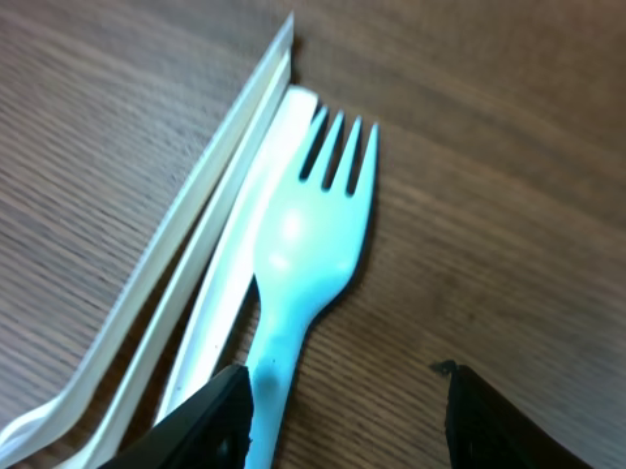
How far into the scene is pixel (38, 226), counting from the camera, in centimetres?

11.9 centimetres

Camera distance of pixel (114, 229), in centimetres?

11.8 centimetres

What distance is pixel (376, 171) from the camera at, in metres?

0.115 metres

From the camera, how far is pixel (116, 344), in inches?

4.5 inches

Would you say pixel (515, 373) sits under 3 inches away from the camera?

no

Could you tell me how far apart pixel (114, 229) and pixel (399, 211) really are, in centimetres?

7.7 centimetres

